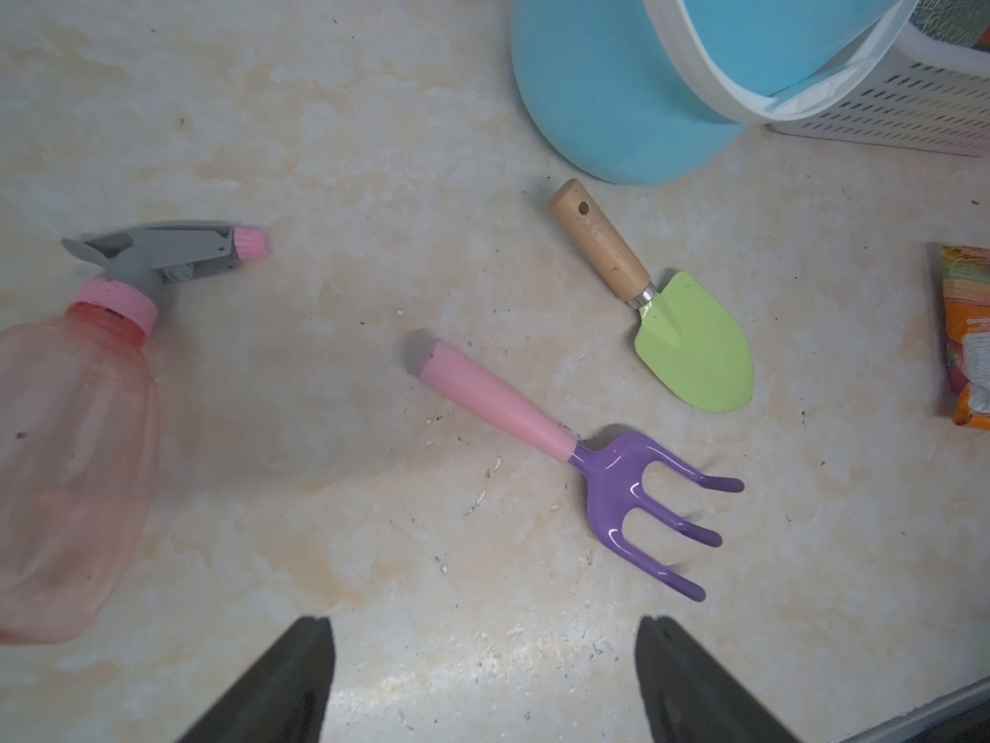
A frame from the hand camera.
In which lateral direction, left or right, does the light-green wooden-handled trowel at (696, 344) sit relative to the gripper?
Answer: That's right.
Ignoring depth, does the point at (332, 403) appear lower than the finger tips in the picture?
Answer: No.
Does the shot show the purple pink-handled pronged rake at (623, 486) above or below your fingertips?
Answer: In the shot, the purple pink-handled pronged rake at (623, 486) is above the fingertips.
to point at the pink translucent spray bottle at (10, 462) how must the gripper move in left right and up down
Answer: 158 millimeters to the left and 4 millimeters up should do it.
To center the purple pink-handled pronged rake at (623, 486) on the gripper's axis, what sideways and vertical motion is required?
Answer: The sideways and vertical offset from the gripper's axis to the purple pink-handled pronged rake at (623, 486) is 92 millimeters to the right and 76 millimeters down.
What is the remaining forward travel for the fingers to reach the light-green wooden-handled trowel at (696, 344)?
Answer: Approx. 206 millimeters.
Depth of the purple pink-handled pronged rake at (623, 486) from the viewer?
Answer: Roughly 256 millimeters from the viewpoint.
